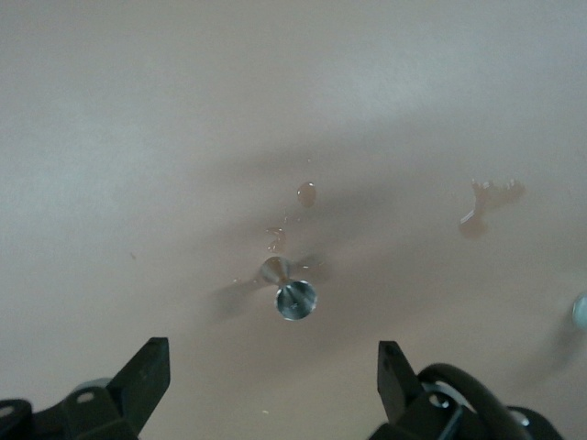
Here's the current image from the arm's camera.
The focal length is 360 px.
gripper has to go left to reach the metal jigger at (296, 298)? No.
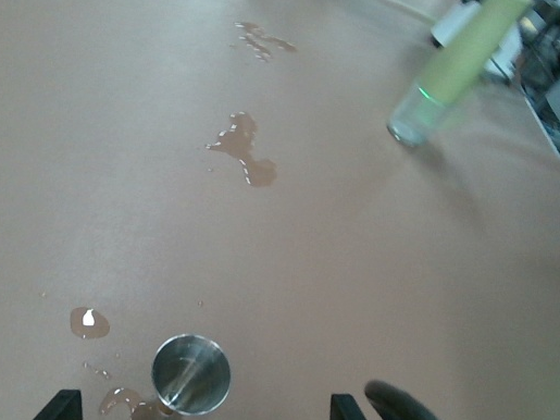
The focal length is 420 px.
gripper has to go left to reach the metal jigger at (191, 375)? Yes.
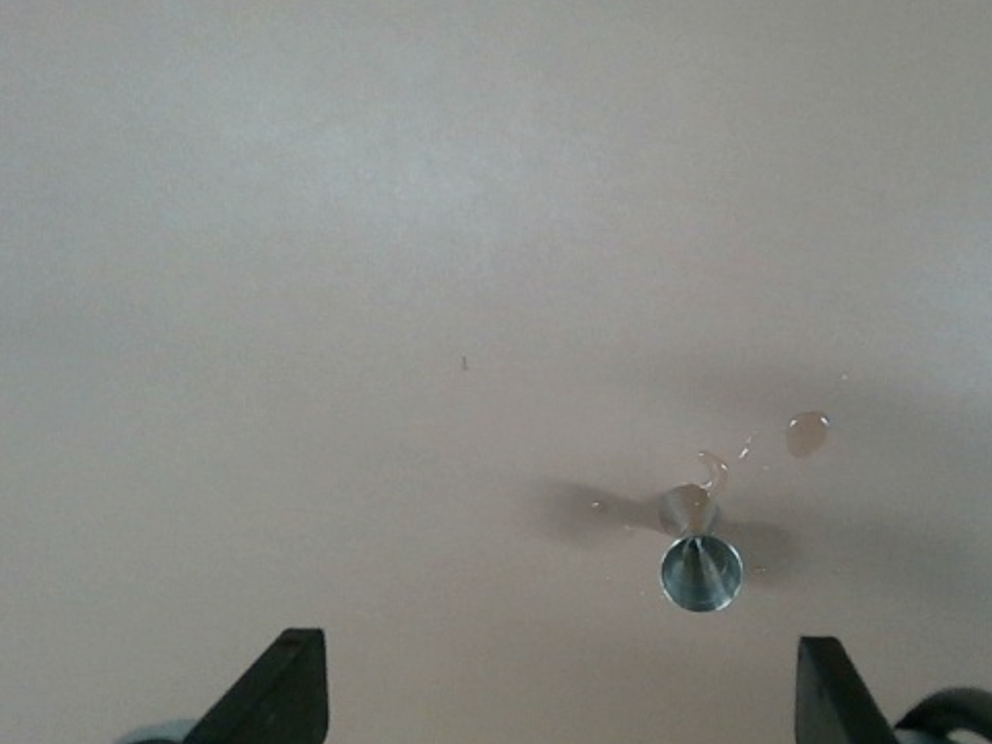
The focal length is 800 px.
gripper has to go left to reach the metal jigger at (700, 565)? No.
